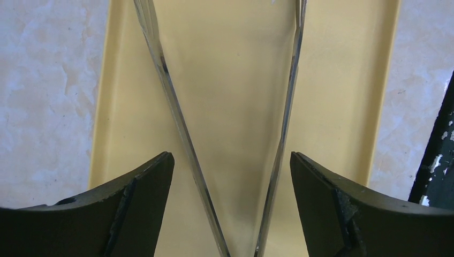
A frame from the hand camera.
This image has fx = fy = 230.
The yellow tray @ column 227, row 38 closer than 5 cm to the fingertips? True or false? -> false
